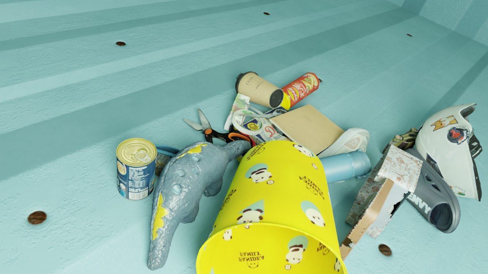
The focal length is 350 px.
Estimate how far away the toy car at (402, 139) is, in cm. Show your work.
Edges: (382, 151), (416, 135)
Physical size ≈ 11.1 cm
Size in pixels = √((416 - 382)² + (151 - 135)²) = 38 px
Depth = focal length × physical size / size in pixels = 350 × 11.1 / 38 = 102.2 cm
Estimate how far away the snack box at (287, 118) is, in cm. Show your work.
Edges: (242, 120), (332, 123)
Physical size ≈ 24.4 cm
Size in pixels = √((332 - 242)² + (123 - 120)²) = 90 px
Depth = focal length × physical size / size in pixels = 350 × 24.4 / 90 = 94.9 cm
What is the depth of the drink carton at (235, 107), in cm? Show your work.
Edges: (243, 94), (228, 131)
Physical size ≈ 11.1 cm
Size in pixels = √((243 - 228)² + (131 - 94)²) = 40 px
Depth = focal length × physical size / size in pixels = 350 × 11.1 / 40 = 97.1 cm
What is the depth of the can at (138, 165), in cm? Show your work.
Edges: (136, 138), (136, 200)
Physical size ≈ 12.5 cm
Size in pixels = 200 - 138 = 62 px
Depth = focal length × physical size / size in pixels = 350 × 12.5 / 62 = 70.6 cm
